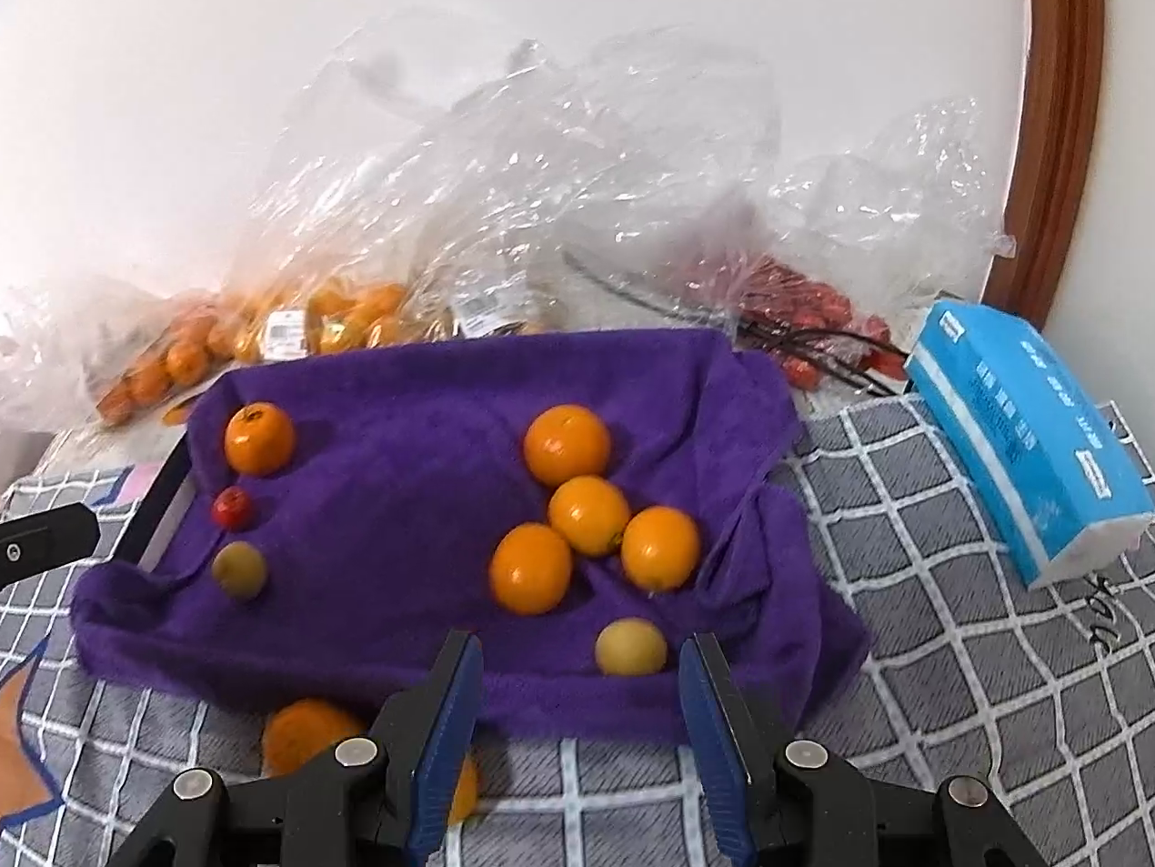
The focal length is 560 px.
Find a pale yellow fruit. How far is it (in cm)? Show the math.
Location: (627, 647)
Edges: (595, 646), (667, 646)
Apparent size = 667 - 595 = 72 px
Real size ~ 2.6 cm
Depth = focal length * real size / apparent size = 560 * 2.6 / 72 = 20.2 cm
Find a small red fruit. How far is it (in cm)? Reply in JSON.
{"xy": [234, 507], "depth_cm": 25.6}
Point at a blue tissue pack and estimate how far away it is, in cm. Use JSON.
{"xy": [1052, 474], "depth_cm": 18.3}
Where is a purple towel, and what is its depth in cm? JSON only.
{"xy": [396, 499], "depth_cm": 27.3}
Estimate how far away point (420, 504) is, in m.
0.270
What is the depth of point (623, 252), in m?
0.294
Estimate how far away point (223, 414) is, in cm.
30.3
